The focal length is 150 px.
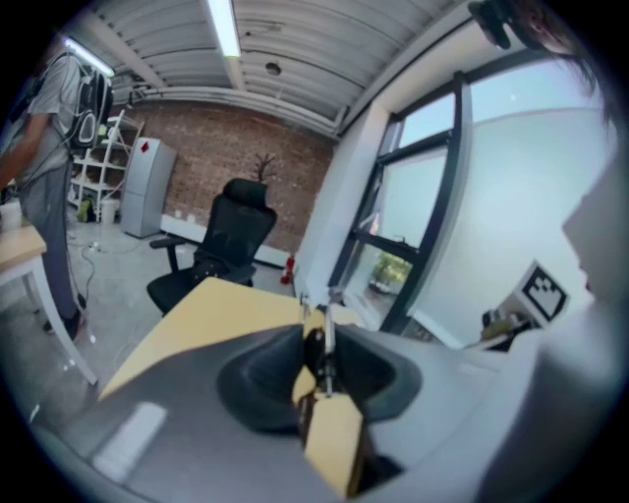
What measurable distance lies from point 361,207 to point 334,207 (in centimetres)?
28.5

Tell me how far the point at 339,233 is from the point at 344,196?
382mm

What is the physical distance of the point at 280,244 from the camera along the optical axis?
2613 millimetres

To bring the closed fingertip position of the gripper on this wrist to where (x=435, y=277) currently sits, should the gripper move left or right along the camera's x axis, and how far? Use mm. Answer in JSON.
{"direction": "right", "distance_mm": 640}

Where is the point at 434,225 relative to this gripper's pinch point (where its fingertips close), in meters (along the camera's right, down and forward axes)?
(0.608, -0.192, 0.534)

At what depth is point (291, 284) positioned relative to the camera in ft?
7.481

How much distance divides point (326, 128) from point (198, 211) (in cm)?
255.9

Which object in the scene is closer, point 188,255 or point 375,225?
point 375,225

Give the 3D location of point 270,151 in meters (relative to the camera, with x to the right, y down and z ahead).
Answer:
(-0.763, -1.688, 2.152)

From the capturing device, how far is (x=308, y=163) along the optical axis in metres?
2.333

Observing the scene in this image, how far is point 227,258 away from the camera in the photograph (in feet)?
3.120

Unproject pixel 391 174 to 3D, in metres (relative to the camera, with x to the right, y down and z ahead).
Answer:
(0.787, -0.815, 1.349)

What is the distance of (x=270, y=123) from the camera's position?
2.006 meters

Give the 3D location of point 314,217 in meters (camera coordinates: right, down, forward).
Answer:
(-0.020, -0.530, 2.233)

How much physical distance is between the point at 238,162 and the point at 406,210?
254.5 cm

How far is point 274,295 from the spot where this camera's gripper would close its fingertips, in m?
0.471

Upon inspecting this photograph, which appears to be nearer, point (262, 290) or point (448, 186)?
point (448, 186)

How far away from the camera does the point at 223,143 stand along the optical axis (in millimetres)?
1924

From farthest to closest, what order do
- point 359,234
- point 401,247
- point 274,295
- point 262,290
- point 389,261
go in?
point 262,290 → point 359,234 → point 389,261 → point 401,247 → point 274,295

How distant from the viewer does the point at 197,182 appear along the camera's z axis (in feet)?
6.525

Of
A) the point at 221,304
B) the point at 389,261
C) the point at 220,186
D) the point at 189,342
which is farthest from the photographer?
the point at 220,186

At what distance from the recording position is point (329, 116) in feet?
6.744

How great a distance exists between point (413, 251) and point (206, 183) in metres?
2.967

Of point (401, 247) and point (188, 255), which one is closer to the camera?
point (401, 247)

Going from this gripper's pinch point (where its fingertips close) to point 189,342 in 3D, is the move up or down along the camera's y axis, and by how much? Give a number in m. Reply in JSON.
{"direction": "down", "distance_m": 0.139}

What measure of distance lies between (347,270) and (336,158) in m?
1.732

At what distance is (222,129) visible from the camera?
6.021 ft
